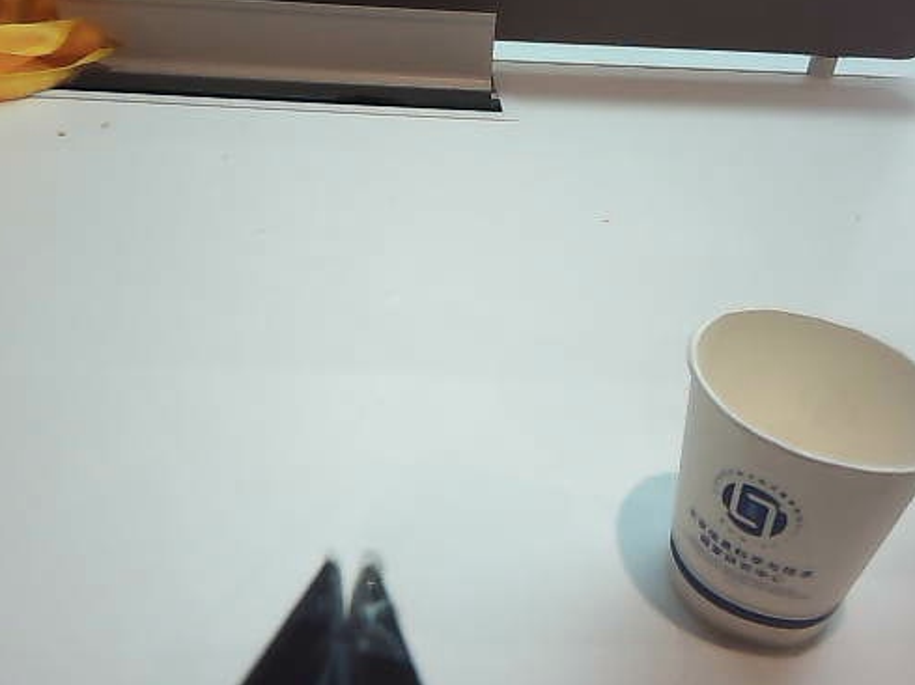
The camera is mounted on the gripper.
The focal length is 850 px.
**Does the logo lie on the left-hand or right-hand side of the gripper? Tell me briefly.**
right

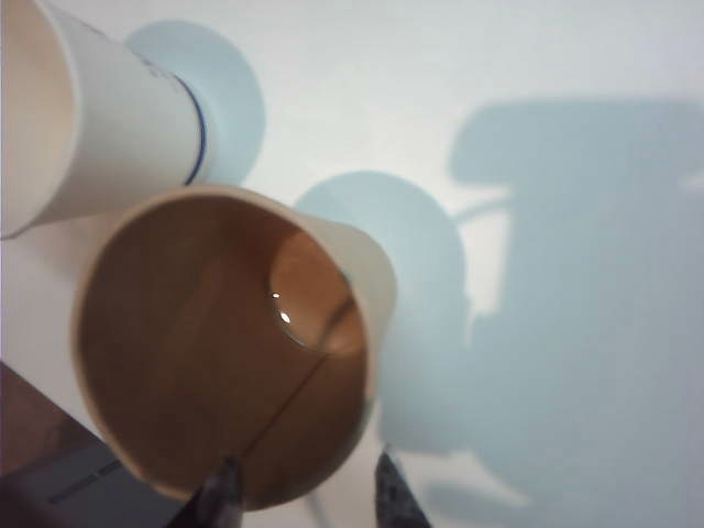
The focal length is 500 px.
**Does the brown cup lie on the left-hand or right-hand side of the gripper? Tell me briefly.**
left

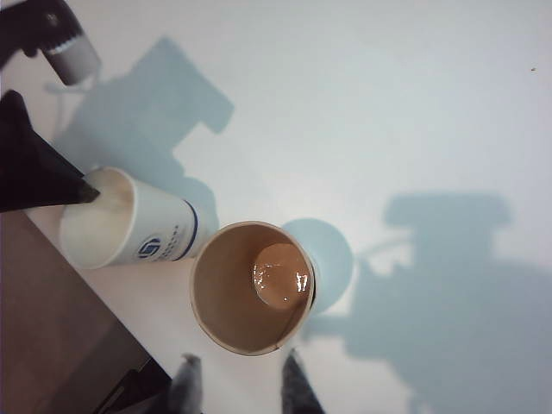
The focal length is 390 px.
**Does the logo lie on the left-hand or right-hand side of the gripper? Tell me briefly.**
left

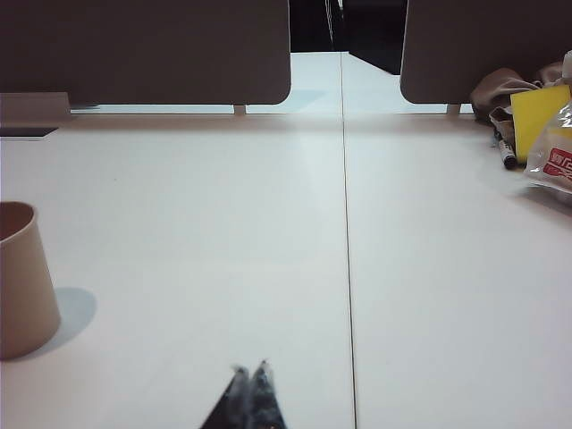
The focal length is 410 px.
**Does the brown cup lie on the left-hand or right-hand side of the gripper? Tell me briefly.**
left

